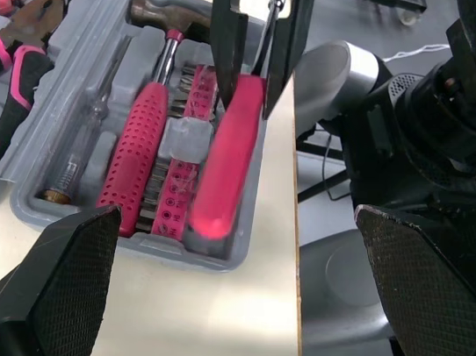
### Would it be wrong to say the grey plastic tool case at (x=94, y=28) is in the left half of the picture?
no

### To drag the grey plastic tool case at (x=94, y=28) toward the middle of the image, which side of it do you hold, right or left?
right

